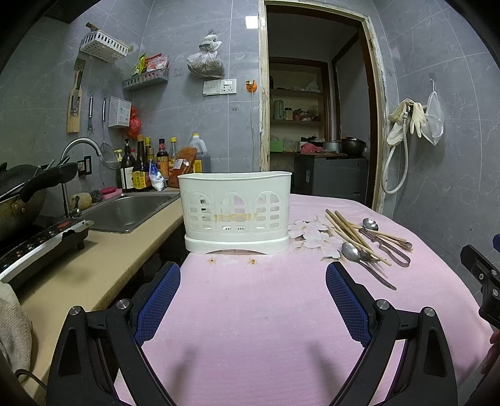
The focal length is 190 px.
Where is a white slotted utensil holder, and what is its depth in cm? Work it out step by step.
Location: (236, 211)
Opposite edges: (183, 215), (289, 212)
Size in the image = √((289 − 183)² + (215 − 212)²) = 106 px
Physical size ≈ 17.6 cm
Distance = focal length × physical size ÷ size in the image = 190 × 17.6 ÷ 106 = 31.5 cm
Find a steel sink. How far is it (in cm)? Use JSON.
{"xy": [125, 212], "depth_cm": 72.3}
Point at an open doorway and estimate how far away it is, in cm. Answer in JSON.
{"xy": [316, 125], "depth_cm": 206.6}
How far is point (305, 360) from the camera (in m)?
0.120
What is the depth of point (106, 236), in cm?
34.2
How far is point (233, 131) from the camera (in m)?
0.897
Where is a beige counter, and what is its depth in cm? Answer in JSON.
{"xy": [103, 259], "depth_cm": 25.5}
